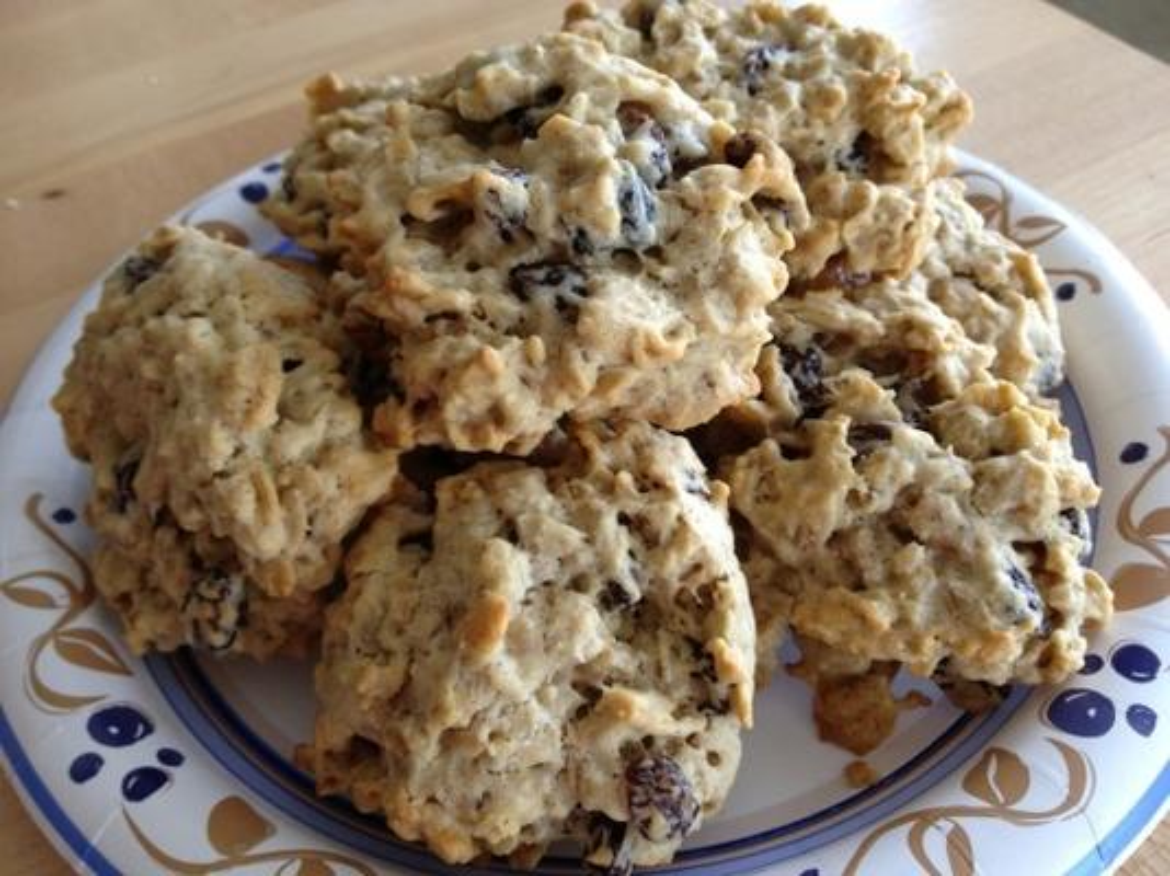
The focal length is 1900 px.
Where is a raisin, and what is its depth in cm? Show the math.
Location: (660, 798)
Opposite edges: (645, 756), (673, 837)
Apparent size = sqrt((673 - 645)^2 + (837 - 756)^2) = 86 px
Physical size: about 1.2 cm
Distance from the camera = focal length * physical size / apparent size = 1900 * 1.2 / 86 = 26.5 cm
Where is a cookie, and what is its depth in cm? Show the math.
Location: (542, 241)
Opposite edges: (270, 202), (783, 281)
Apparent size = sqrt((783 - 270)^2 + (281 - 202)^2) = 519 px
Physical size: about 7.9 cm
Distance from the camera = focal length * physical size / apparent size = 1900 * 7.9 / 519 = 28.9 cm
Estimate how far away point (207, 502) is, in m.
0.294
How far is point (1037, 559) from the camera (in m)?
0.300
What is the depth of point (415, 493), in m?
0.302
